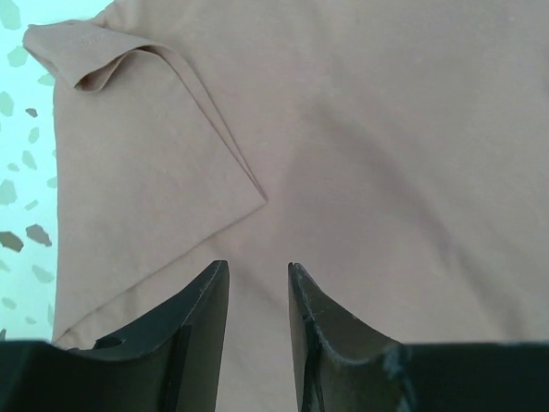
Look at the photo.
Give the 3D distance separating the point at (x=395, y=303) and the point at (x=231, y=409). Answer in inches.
~5.3 in
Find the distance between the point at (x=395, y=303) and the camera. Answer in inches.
The camera is 8.6 in from the point at (x=395, y=303).
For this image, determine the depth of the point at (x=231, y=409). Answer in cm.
Its depth is about 24.5 cm.
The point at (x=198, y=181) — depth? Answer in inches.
Close to 8.9 in.
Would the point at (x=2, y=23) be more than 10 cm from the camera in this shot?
yes
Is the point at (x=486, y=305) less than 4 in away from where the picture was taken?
no
